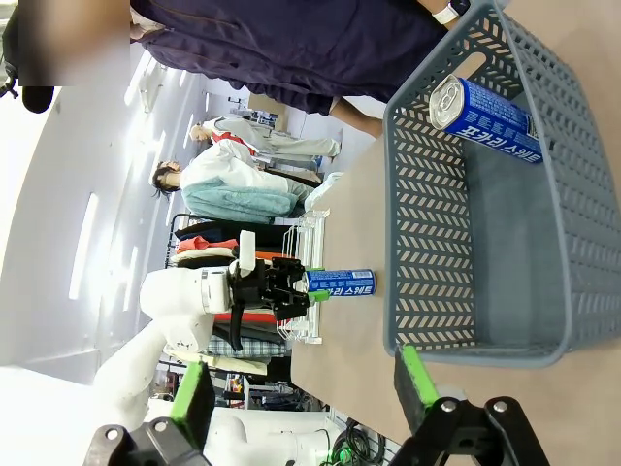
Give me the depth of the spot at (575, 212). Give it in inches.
About 7.7in.

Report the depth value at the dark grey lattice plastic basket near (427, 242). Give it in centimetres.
About 41.2cm.

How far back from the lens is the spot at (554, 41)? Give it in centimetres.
About 29.2cm.

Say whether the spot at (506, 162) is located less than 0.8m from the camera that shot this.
Yes.

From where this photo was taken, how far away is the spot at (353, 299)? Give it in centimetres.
About 79.3cm.

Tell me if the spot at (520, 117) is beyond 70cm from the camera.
No.

